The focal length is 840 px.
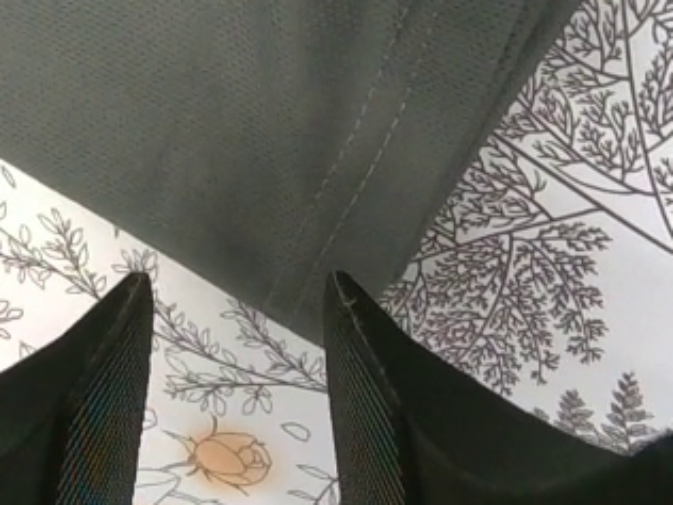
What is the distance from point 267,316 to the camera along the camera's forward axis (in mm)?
186

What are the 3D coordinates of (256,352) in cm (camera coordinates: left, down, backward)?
(1.9, 2.3, -19.6)

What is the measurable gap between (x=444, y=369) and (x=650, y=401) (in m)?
0.099

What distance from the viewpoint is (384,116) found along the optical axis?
157 mm

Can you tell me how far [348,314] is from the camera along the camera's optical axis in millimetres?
123

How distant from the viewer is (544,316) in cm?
18.0

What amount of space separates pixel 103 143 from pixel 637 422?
0.419ft

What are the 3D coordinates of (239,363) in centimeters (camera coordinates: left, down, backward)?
(2.3, 2.6, -19.8)

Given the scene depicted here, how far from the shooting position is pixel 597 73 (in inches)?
6.19

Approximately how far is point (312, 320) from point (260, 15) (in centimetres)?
6.6

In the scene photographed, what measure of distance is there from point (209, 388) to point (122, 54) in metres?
0.083

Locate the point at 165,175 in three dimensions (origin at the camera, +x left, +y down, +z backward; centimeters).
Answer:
(3.6, -1.6, -17.5)

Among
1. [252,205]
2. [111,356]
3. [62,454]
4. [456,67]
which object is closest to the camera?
[62,454]

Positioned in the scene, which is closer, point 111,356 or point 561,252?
point 111,356

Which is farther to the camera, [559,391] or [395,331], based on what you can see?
[559,391]

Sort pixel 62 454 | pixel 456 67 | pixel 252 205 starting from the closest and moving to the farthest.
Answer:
pixel 62 454 → pixel 456 67 → pixel 252 205

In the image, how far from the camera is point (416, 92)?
153mm

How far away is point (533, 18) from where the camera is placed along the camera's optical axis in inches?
5.64

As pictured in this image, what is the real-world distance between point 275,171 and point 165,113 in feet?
0.085

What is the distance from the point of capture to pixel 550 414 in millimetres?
190

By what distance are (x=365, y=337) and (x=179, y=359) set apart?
0.326ft

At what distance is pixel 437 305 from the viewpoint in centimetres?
18.3

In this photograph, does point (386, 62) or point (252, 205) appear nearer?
point (386, 62)
